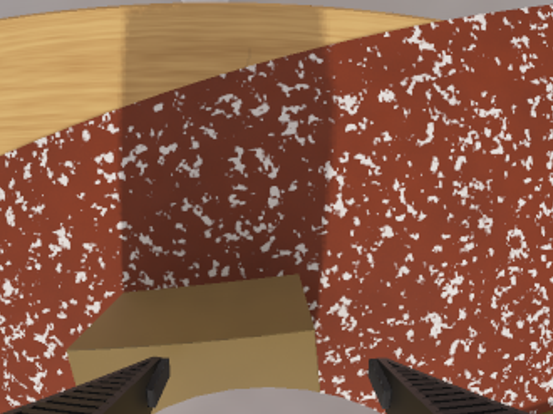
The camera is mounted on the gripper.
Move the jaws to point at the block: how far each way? left by 2.0 centimeters and up by 0.6 centimeters
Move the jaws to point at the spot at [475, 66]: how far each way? right by 10.0 centimeters and up by 11.1 centimeters
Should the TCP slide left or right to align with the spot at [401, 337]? right
